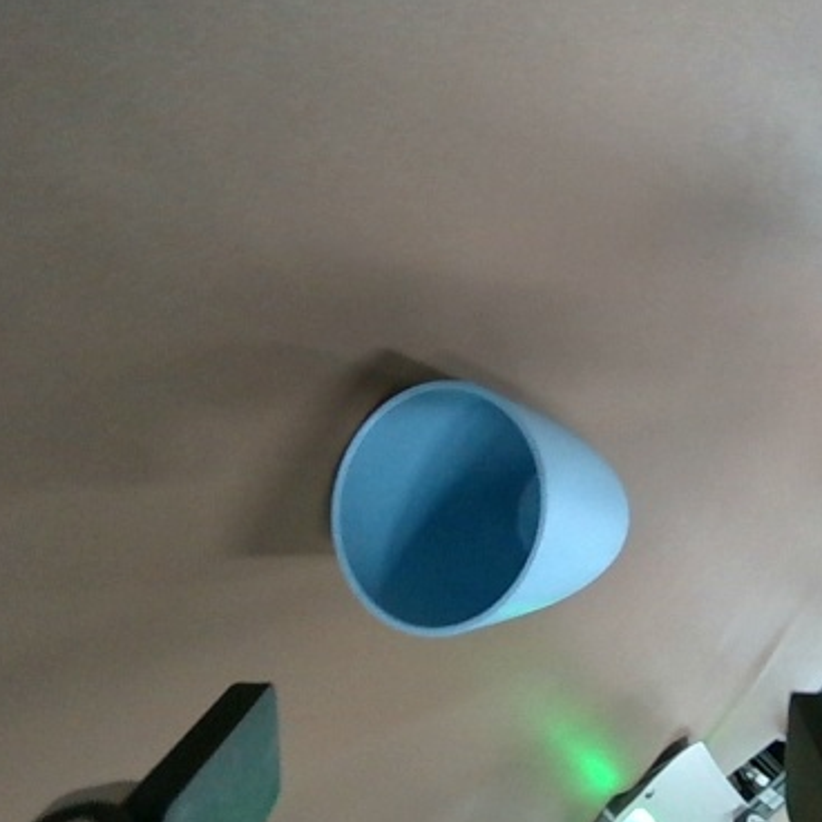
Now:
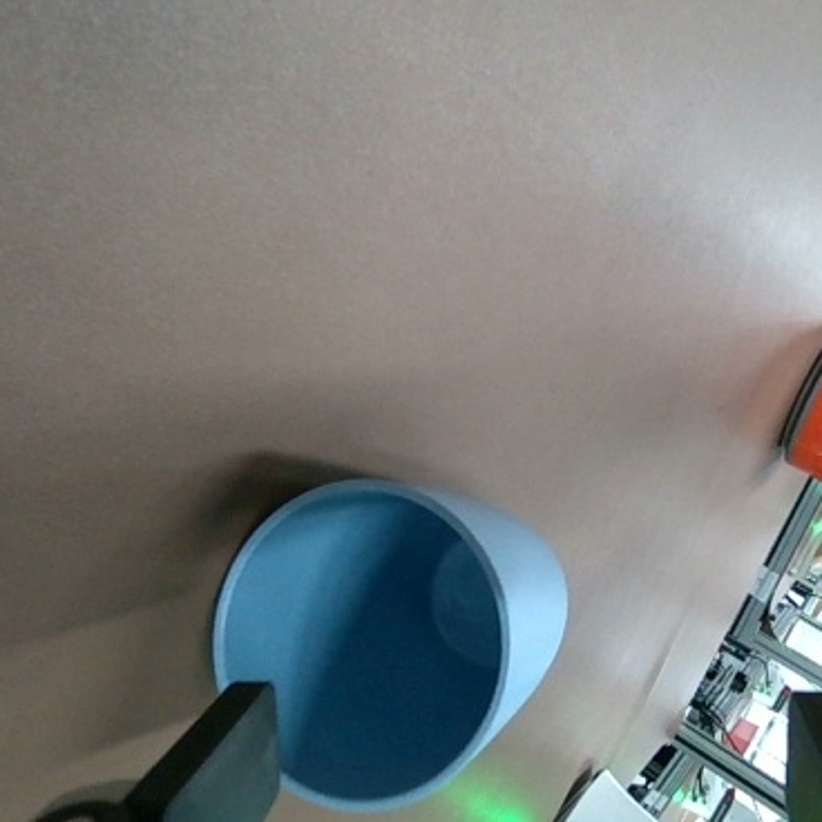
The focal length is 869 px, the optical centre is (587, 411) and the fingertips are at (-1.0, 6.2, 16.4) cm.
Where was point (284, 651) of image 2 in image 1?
[389, 509]
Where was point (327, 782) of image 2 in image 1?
[400, 610]
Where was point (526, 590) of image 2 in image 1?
[572, 496]
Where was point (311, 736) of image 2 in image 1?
[395, 576]
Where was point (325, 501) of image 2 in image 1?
[433, 395]
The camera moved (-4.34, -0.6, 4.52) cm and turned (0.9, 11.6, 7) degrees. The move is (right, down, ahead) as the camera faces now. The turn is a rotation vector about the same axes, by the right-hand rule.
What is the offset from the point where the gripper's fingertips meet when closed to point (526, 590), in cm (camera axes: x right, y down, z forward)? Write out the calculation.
Match in image 1: (572, 496)
Lens distortion: small
Without the rotation = (572, 496) rotated by (-0.9, -11.6, -7) degrees = (405, 524)
Shift in x = 405 - 526 = -121 px
Pixels from centre = 405 - 587 = -182 px
Depth = (focal length × move right - pixels from centre × move ahead) / shift = (869 × (-4.34) - (-182) × 4.52) / (-121) = (-3771.46 - (-822.64)) / (-121) = -2948.82 / (-121) = 24.4 cm
Right of the camera = (x - centre x) × depth / focal length = (526 - 587) × 24.4 / 869 = -1.7 cm
Down from the camera = (y - centre y) × depth / focal length = (590 - 411) × 24.4 / 869 = 5.0 cm
From the fingertips = (right, down, depth) - fingertips = (-1.7, 5.0, 24.4) - (-1.0, 6.2, 16.4) = (-0.7, -1.2, 8.0) cm
Would the fingertips close on that exact spot? no
